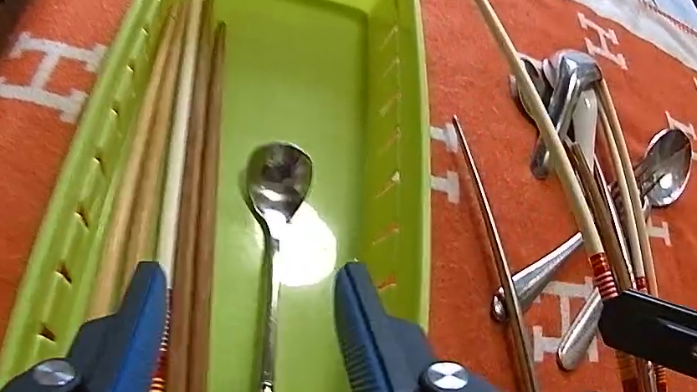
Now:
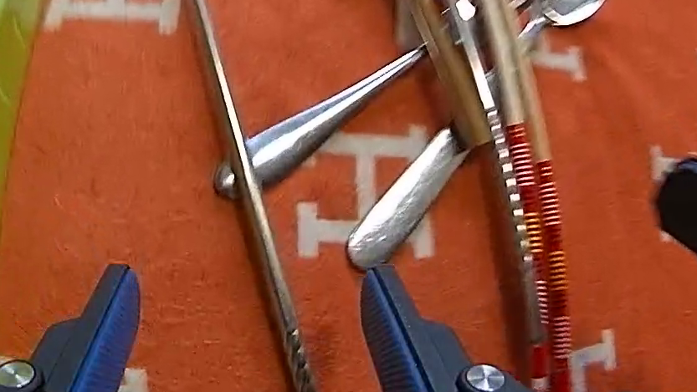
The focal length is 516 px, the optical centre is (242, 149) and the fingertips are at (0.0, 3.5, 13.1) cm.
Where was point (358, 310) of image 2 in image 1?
out of view
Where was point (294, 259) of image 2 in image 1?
[532, 362]
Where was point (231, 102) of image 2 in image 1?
[504, 256]
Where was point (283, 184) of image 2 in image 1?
[525, 313]
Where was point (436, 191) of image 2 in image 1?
[599, 320]
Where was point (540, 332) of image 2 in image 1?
out of view
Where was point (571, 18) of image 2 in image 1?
[665, 201]
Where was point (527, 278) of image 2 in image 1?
[648, 374]
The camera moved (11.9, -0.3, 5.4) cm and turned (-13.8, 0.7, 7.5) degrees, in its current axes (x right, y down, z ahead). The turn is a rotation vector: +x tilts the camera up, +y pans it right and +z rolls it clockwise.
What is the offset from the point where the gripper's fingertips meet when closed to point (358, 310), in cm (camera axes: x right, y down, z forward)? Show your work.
Match in image 1: out of view, so can't triangulate
Depth ≈ 14.8 cm
Right of the camera ≈ 3.5 cm
Down from the camera ≈ 4.9 cm
From the fingertips = (right, down, depth) − fingertips = (3.5, 4.9, 14.8) − (0.0, 3.5, 13.1) = (3.5, 1.4, 1.7) cm
Between the fingers? maybe
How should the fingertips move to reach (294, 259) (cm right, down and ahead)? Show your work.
Match in image 1: (532, 362)
Lens distortion: too large to triangulate
Depth ≈ 15.1 cm
Right of the camera = (x − centre x) × depth ÷ focal length = (294 − 242) × 15.1 ÷ 516 = 1.5 cm
Down from the camera = (y − centre y) × depth ÷ focal length = (259 − 149) × 15.1 ÷ 516 = 3.2 cm
From the fingertips = (right, down, depth) − fingertips = (1.5, 3.2, 15.1) − (0.0, 3.5, 13.1) = (1.5, -0.3, 2.0) cm
Between the fingers? no
